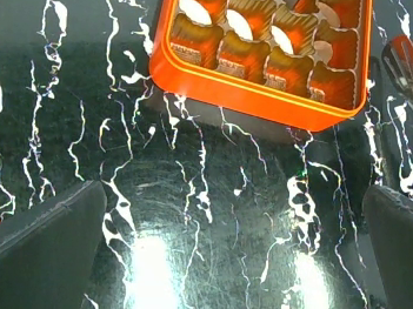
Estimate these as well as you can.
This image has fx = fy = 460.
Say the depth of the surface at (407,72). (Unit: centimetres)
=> 46.3 cm
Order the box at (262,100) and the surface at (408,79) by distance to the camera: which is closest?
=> the box at (262,100)
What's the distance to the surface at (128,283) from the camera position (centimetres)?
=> 35.9 cm
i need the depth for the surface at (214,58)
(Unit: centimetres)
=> 38.8 cm
